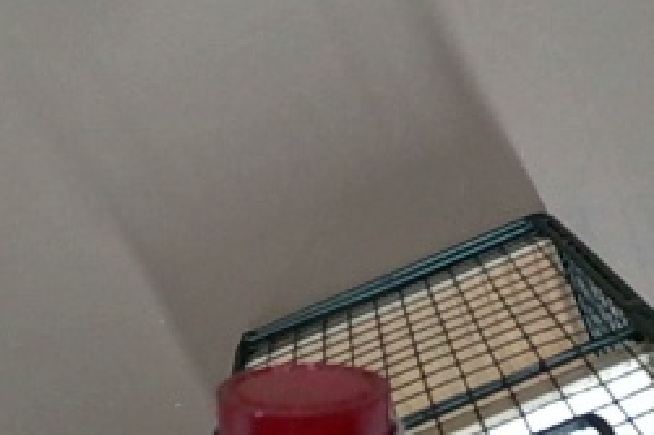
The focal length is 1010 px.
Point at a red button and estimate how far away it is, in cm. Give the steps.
Position in the image: (311, 412)
Edge pixels: (220, 414), (392, 414)
Apparent span = 392 − 220 = 172 px
Actual span ≈ 2.2 cm
Depth = focal length × actual span ÷ apparent span = 1010 × 2.2 ÷ 172 = 12.9 cm
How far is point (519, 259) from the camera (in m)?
0.447
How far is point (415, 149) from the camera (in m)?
0.457
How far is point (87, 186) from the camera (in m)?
0.451
